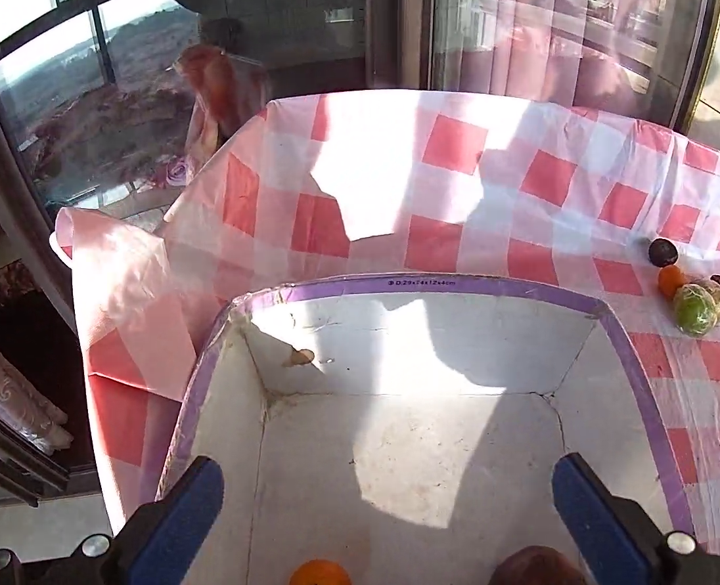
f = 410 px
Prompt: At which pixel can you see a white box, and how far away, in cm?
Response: x=633, y=371, 19.2 cm

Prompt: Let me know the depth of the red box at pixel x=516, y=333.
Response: no red box in view

